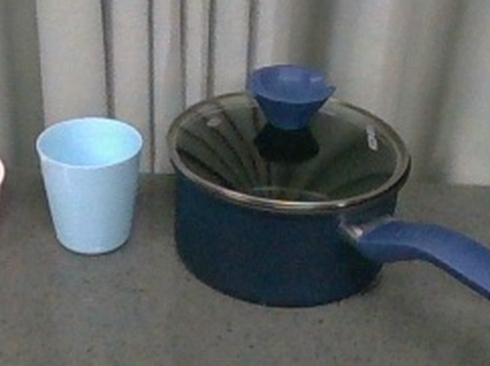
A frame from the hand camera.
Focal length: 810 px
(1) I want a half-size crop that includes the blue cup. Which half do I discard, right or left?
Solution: Right.
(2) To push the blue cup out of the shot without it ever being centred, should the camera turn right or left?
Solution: Right.
